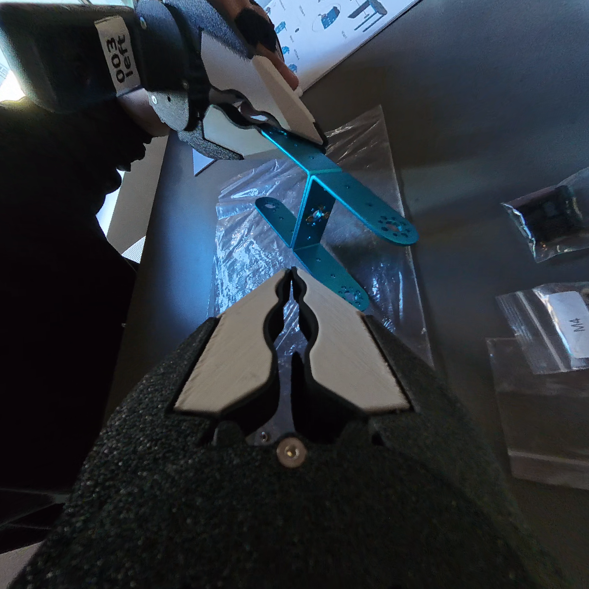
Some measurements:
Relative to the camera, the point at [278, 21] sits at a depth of 309 millimeters.
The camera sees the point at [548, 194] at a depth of 129 millimeters.
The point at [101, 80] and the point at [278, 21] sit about 270 millimeters from each other.
